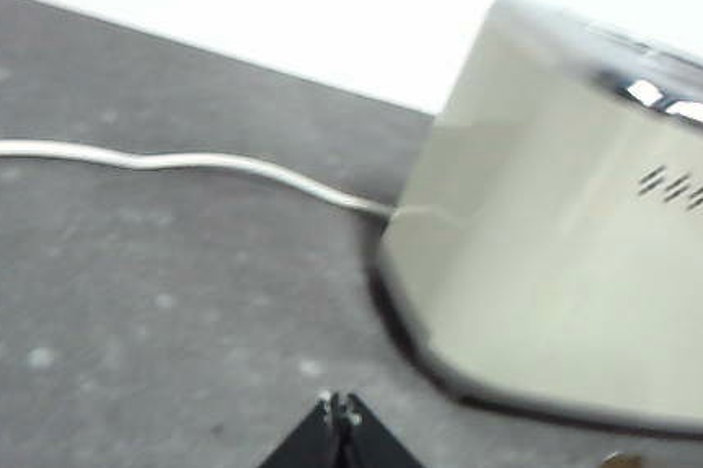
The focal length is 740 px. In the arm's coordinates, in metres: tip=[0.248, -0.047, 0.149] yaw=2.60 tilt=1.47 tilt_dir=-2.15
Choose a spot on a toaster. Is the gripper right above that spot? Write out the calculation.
Toaster: at (615, 245)
Where the gripper would land: below the image
Gap right in the image ≈ 0.134 m
Gap up in the image ≈ 0.195 m
Image right, in the arm's axes = (cos(yaw), sin(yaw)) = (cos(2.60), sin(2.60)) = (-0.857, 0.516)
Image up, in the arm's axes = (-sin(yaw), cos(yaw)) = (-0.516, -0.857)
Move = gap right * image right + gap up * image up = 0.134 * (-0.857, 0.516) + 0.195 * (-0.516, -0.857) = (-0.215, -0.098) m
Target = tip + move = (0.248, -0.047) + (-0.215, -0.098) = (0.033, -0.145) m
Distance to move = sqrt((-0.215)^2 + (-0.098)^2) = 0.236 m
Lined up (within 0.02 m)? 0.236 >= 0.02, so no
